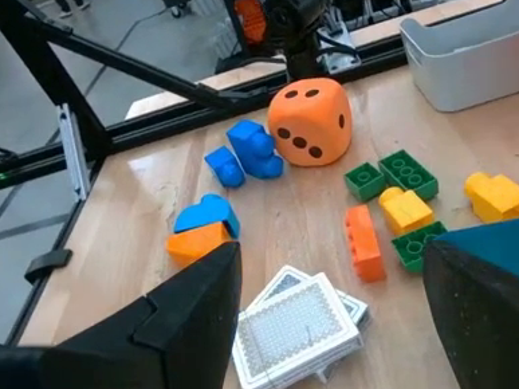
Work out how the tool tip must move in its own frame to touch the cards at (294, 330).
Left 0.006 m, then down 0.159 m, then forward 0.167 m
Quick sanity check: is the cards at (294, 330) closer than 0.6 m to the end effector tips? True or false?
True
